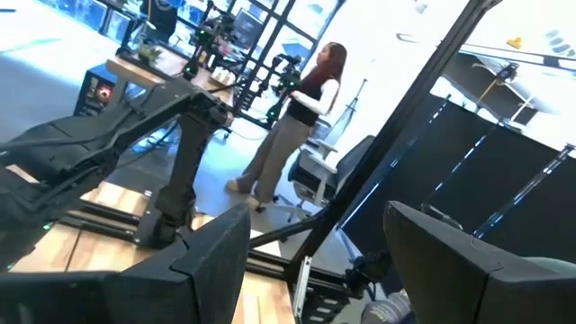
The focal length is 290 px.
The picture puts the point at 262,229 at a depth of 8.1 feet.
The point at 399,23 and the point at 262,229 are 10.7 feet apart.
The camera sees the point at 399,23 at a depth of 12.7 feet.
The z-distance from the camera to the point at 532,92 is 11.2 feet.
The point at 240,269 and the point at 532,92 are 14.7 feet apart.
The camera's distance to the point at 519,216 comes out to 6.2 feet.
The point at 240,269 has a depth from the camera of 0.3 feet.
